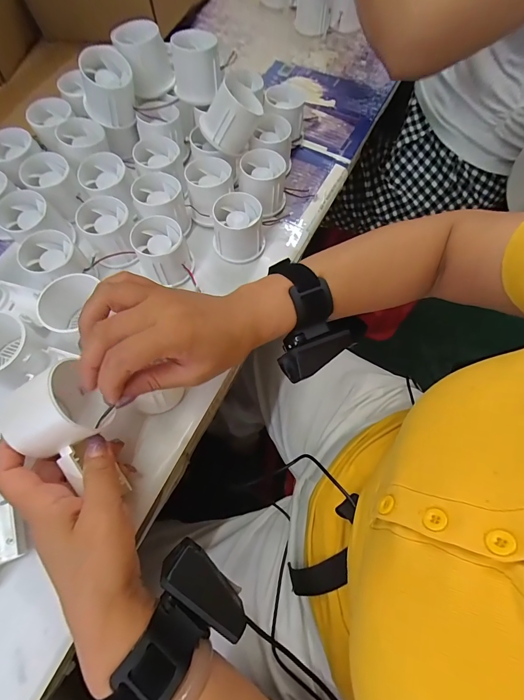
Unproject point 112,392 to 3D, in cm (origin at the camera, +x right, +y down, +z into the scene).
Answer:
(-10.1, 2.9, 22.4)

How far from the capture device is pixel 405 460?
22.1cm

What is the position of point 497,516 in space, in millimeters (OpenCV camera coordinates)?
(120, 85, 169)

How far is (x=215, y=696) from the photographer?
0.688 ft

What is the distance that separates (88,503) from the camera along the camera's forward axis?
8.44 inches

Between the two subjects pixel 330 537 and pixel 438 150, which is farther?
pixel 438 150

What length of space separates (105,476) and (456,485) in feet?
0.733

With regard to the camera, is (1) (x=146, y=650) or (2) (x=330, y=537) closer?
(1) (x=146, y=650)

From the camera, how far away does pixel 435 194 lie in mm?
633

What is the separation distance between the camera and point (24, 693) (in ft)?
0.752

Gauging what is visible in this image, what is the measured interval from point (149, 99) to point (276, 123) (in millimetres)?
155

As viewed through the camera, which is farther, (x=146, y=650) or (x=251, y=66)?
(x=251, y=66)

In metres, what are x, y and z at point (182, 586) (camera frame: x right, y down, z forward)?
(-0.055, 0.162, 0.228)

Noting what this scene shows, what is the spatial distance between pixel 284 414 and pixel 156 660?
1.107 ft

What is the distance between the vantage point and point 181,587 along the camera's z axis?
22.8cm

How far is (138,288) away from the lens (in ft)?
0.768

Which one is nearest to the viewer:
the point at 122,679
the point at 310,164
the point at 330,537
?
the point at 122,679

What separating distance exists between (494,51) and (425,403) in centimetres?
56.3

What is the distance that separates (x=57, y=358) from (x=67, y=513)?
14.7 cm

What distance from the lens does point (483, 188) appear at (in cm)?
61.1

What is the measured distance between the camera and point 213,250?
1.235 feet

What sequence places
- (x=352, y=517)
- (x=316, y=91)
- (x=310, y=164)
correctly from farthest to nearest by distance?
(x=316, y=91)
(x=310, y=164)
(x=352, y=517)

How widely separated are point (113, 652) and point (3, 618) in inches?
4.73
